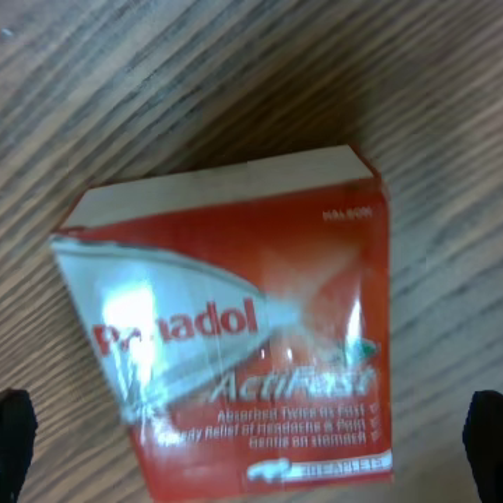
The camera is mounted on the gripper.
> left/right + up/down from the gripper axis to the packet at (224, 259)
left by 0.4 centimeters, up by 3.0 centimeters
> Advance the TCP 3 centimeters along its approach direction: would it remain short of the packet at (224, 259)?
no
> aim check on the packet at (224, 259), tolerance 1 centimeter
no
